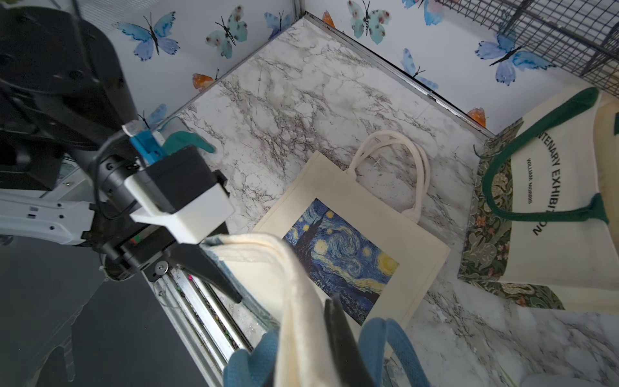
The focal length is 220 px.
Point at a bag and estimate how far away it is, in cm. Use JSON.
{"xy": [540, 253], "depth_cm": 32.5}
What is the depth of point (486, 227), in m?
0.452
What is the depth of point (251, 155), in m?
0.577
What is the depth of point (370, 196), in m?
0.512
